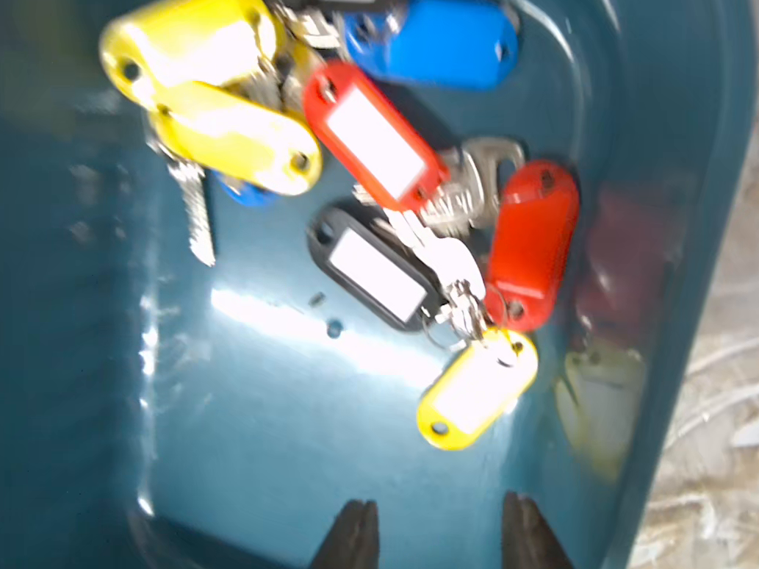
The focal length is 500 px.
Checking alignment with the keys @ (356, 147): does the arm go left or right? It's left for the keys @ (356, 147).
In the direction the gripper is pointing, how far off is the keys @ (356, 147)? The keys @ (356, 147): 7.6 centimeters.
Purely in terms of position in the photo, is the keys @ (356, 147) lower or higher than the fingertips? In the photo, the keys @ (356, 147) appears higher than the fingertips.
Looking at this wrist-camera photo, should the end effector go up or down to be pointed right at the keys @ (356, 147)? Nudge it up.
